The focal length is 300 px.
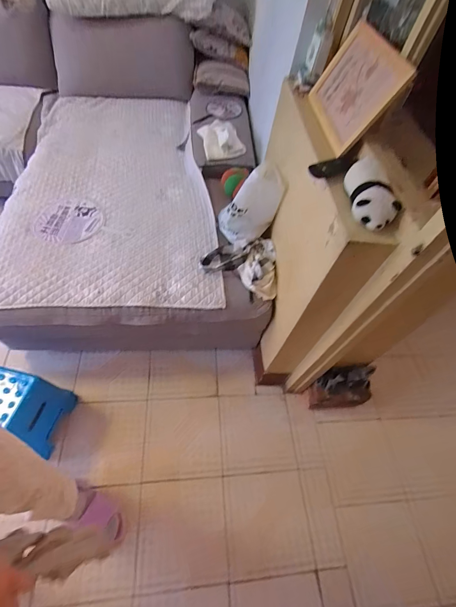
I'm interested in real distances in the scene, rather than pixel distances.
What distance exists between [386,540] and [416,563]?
10.1cm

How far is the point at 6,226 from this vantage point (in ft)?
3.533

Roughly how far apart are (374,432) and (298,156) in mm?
1075

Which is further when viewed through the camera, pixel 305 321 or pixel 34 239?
pixel 34 239

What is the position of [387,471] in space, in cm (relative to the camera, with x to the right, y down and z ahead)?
(60.4, 63.6, 112.2)

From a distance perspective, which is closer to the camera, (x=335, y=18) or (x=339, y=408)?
(x=335, y=18)

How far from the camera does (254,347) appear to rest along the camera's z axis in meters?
1.275

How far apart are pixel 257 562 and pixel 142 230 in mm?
1199

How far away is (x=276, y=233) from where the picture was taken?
107.5cm

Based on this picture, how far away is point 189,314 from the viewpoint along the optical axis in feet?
3.294

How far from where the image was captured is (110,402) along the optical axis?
1165 mm

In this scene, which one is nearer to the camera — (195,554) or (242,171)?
(195,554)

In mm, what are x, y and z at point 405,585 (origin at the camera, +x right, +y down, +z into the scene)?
(565, 896, 943)

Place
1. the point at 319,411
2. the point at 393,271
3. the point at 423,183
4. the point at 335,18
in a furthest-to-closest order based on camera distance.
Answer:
the point at 319,411, the point at 335,18, the point at 423,183, the point at 393,271

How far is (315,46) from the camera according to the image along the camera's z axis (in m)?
0.883

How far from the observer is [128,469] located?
3.445 ft

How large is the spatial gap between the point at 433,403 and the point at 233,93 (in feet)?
5.732

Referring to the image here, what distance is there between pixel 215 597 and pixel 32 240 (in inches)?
51.13

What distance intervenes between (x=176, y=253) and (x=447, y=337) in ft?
4.081

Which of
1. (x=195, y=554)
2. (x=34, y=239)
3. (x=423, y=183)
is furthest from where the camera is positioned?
(x=34, y=239)

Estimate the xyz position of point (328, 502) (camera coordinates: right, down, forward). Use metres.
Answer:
(0.357, 0.709, 1.057)

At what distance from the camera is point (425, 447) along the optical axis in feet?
3.814

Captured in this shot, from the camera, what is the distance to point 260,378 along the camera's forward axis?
1.250 meters
